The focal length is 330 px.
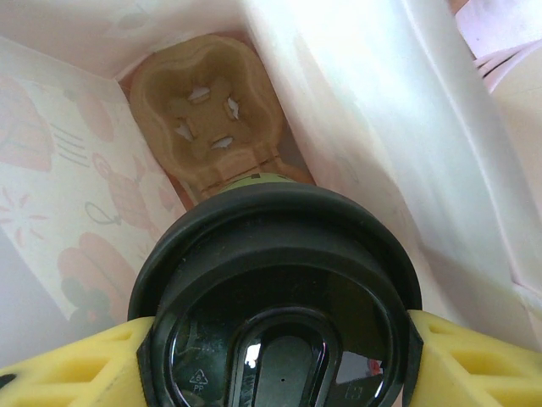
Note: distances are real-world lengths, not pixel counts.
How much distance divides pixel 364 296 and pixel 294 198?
3.0cm

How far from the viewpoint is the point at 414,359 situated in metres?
0.08

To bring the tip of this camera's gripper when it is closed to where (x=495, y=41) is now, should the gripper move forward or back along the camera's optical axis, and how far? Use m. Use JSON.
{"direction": "forward", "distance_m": 0.184}

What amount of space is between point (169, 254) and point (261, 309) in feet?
0.10

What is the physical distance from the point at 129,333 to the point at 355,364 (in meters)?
0.06

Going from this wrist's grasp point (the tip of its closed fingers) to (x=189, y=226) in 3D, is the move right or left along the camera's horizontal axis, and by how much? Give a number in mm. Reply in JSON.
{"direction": "left", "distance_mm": 24}

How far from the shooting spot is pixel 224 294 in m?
0.08

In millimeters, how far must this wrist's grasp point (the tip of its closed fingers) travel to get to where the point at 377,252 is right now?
36

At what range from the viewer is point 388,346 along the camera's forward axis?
84mm

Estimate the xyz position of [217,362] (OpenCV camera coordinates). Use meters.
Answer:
(-0.014, 0.039, 0.082)

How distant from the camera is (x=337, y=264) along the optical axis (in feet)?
0.25

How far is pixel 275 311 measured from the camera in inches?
3.16

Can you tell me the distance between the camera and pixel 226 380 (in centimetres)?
8.3

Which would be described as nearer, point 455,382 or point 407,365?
point 455,382

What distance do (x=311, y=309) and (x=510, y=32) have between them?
1.058 feet

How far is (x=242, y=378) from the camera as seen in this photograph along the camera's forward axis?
0.08 meters

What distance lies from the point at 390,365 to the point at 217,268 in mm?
52

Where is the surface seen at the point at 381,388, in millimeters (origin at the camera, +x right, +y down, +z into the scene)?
(29, 49, 86)

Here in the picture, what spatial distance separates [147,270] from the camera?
9.2cm

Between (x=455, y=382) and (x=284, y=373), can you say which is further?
(x=284, y=373)

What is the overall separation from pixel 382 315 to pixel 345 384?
0.02 meters

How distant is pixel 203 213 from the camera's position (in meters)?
0.09

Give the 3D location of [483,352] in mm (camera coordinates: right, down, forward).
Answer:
(45, 32, 70)

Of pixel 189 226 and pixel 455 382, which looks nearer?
pixel 455 382

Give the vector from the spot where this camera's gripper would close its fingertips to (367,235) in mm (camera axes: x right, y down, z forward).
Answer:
(25, -28, 1)
